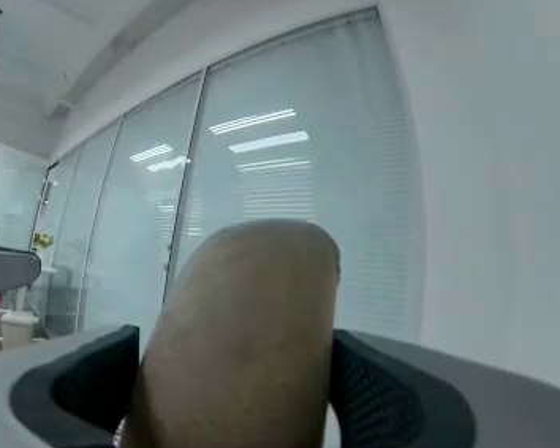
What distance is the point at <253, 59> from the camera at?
Approximately 1.20 meters.
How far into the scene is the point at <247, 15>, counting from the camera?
Approximately 1.29 meters.
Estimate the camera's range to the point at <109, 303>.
Approximately 1.29 meters.
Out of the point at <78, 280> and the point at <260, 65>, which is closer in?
The point at <260, 65>.
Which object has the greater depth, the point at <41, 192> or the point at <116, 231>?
The point at <41, 192>.
